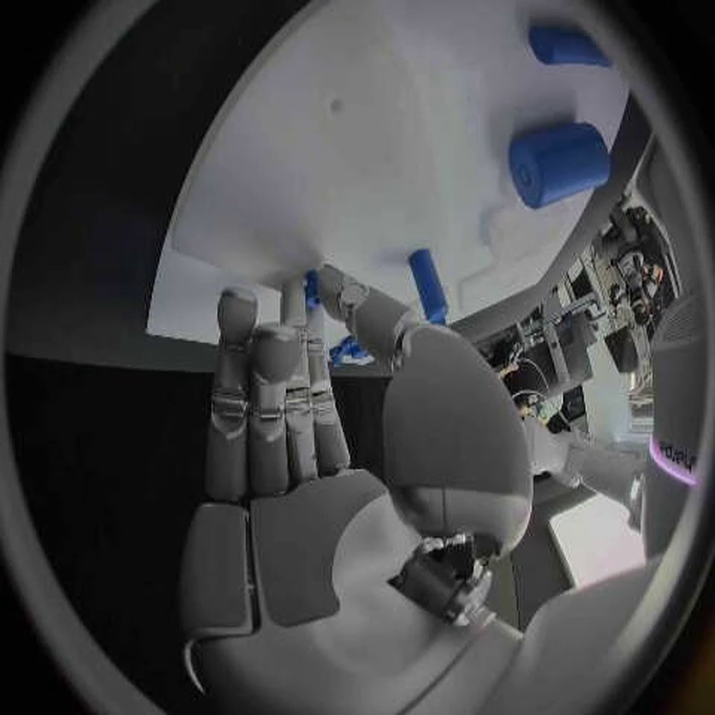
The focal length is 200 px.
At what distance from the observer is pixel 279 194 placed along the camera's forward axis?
2.78 inches

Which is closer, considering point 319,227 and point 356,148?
point 356,148

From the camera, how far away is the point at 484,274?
0.645ft

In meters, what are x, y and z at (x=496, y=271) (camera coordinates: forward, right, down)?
(0.197, 0.173, -0.082)

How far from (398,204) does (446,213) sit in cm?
4.0

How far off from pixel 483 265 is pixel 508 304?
0.282 m

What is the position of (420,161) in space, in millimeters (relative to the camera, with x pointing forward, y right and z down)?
(72, 31, -71)

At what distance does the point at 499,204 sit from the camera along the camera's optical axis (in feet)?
0.344

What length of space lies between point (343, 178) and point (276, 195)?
1.14 inches

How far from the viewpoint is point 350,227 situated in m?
0.100

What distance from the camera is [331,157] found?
6.3 centimetres

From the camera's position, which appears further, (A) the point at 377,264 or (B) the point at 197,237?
(A) the point at 377,264

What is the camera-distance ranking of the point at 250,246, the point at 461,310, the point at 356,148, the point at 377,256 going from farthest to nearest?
the point at 461,310, the point at 377,256, the point at 250,246, the point at 356,148

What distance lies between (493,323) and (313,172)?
2.021ft

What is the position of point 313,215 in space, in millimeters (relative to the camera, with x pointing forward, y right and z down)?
(87, -19, -54)

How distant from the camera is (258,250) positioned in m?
0.095

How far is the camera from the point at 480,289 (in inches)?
9.11

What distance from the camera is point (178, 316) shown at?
0.125 m

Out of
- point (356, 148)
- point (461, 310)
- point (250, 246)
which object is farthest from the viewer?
point (461, 310)

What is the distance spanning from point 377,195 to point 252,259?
71 mm

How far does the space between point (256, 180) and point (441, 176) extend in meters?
0.088

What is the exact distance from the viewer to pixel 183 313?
0.125 metres
